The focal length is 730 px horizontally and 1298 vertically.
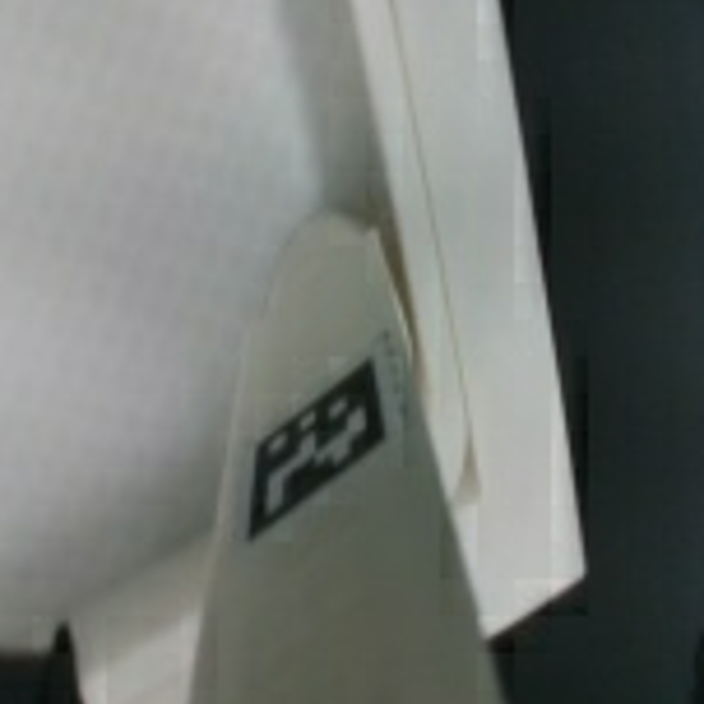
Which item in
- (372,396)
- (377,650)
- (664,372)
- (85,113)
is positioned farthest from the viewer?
(664,372)

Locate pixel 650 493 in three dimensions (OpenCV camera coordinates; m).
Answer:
(0.080, 0.021, 0.200)

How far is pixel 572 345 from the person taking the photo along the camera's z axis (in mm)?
191

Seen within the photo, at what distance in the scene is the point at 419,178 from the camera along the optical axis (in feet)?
0.50

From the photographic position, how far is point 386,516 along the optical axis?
0.282 feet

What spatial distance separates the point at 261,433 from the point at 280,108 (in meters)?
0.07

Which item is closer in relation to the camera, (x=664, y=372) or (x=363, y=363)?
(x=363, y=363)

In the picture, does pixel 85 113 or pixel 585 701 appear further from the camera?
pixel 585 701

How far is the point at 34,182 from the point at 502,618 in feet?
0.41

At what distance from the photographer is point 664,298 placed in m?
0.19

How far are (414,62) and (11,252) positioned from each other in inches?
3.92

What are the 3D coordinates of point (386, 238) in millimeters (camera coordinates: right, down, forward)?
(8, -15, 174)

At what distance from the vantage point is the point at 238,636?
0.08 meters

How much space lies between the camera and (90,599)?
188 millimetres

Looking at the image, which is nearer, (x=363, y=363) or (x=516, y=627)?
(x=363, y=363)

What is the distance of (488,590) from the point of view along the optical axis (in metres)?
0.17

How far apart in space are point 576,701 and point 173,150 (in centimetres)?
13.8

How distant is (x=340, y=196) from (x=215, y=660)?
0.10 meters

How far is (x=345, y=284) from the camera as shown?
0.14 meters

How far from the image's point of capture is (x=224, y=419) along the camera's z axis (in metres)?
0.18

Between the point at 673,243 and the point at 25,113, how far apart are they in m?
0.16

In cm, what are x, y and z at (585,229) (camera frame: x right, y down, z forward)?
(5.9, -1.8, 18.6)

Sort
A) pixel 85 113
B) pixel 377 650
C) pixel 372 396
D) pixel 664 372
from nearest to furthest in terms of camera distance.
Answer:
pixel 377 650 < pixel 372 396 < pixel 85 113 < pixel 664 372
